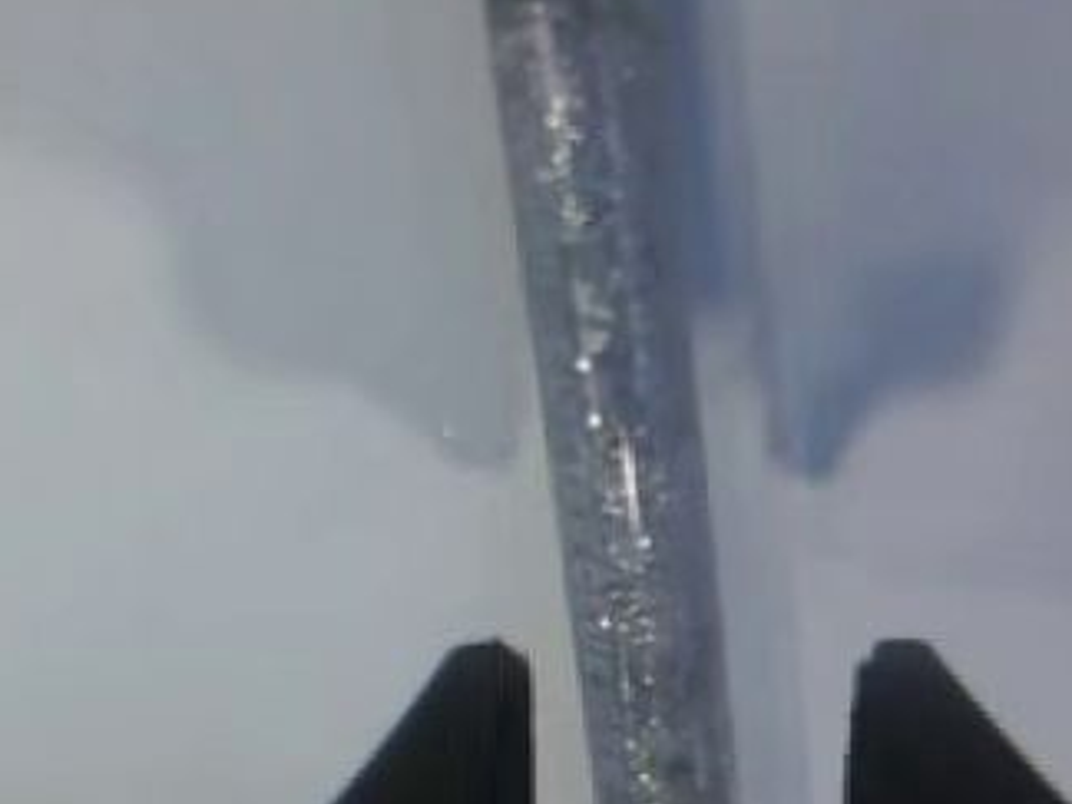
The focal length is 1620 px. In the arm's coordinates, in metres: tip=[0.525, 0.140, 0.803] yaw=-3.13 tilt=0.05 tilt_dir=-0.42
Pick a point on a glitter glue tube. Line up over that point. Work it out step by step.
Glitter glue tube: pixel (607, 448)
Where the gripper would land: (698, 573)
Error right in the picture ~ -0.009 m
Error up in the picture ~ 0.013 m
Picture right, in the arm's axes = (cos(yaw), sin(yaw)) = (cos(-3.13), sin(-3.13)) = (-1.000, -0.012)
Picture up, in the arm's axes = (-sin(yaw), cos(yaw)) = (0.012, -1.000)
Move = error right * picture right + error up * picture up = -0.009 * (-1.000, -0.012) + 0.013 * (0.012, -1.000) = (0.009, -0.013) m
New position = tip + move = (0.525, 0.140) + (0.009, -0.013) = (0.534, 0.127) m
Distance to move = sqrt(0.009**2 + (-0.013)**2) = 0.016 m
Lined up before moving (within 0.02 m)? 0.016 < 0.02, so yes
